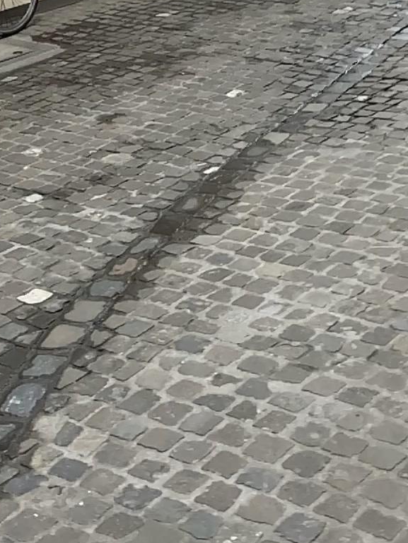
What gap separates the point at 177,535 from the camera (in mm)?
2516

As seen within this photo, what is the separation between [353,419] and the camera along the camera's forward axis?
9.35ft

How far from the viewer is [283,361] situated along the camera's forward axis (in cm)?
316

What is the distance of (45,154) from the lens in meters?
4.94

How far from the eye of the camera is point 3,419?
3.02 m

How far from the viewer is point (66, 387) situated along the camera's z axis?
3.14 m

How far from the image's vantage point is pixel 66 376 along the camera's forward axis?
10.5 ft

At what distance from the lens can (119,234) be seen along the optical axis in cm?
411

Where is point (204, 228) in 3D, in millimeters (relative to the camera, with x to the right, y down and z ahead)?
(2, -156, 4076)

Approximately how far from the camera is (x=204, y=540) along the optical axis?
2.49 metres
